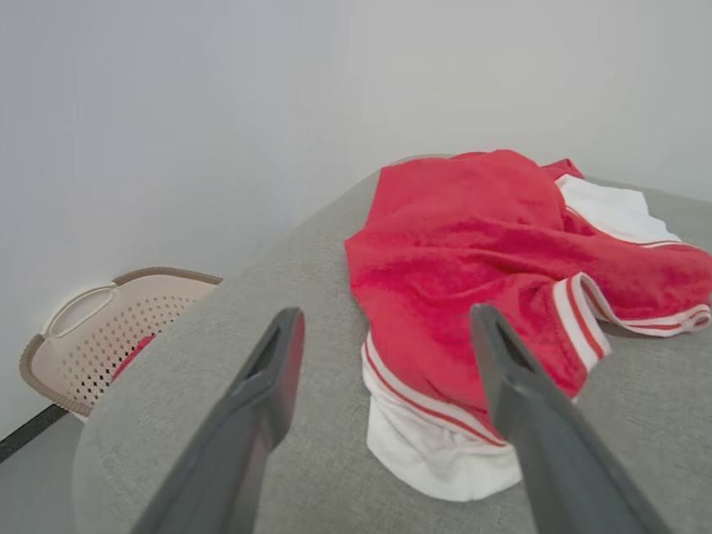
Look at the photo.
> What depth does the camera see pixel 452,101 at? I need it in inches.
25.5
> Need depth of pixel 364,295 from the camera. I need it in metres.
0.263
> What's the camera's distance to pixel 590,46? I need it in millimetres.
517
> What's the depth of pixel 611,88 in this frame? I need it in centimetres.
52.9
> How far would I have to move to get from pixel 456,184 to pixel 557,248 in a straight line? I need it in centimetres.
8.3
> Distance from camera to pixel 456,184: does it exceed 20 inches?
Nope
